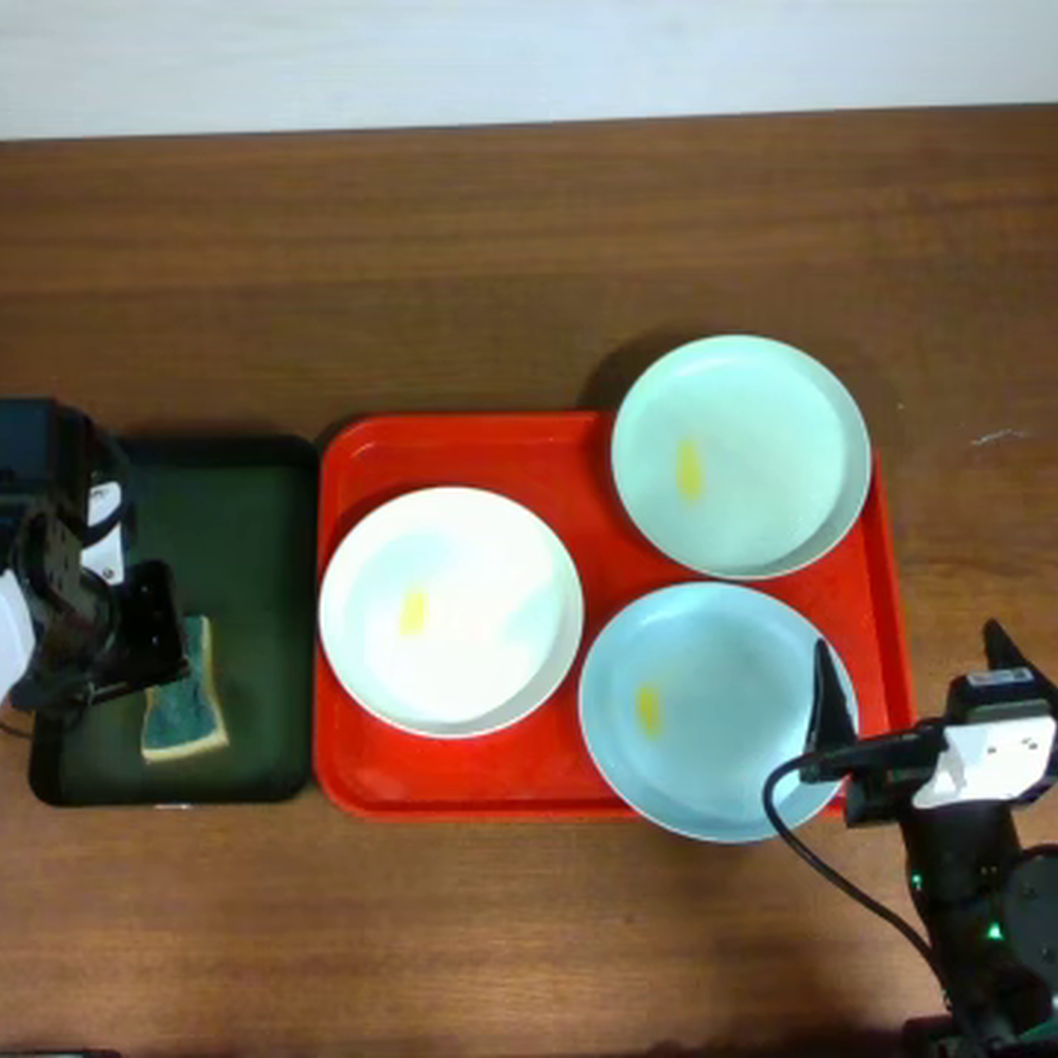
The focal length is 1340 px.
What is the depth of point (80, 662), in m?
0.711
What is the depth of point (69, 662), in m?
0.706
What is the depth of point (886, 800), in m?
0.716
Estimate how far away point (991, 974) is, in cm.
63.6
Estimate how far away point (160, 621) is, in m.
0.754
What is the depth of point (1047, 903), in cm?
60.3
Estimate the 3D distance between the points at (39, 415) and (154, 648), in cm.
15.3
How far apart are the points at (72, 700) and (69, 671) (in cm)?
4.4
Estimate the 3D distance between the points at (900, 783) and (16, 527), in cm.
45.8
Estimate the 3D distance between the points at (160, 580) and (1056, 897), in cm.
48.6
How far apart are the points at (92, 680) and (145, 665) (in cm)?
2.9
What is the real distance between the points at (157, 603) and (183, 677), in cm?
4.6
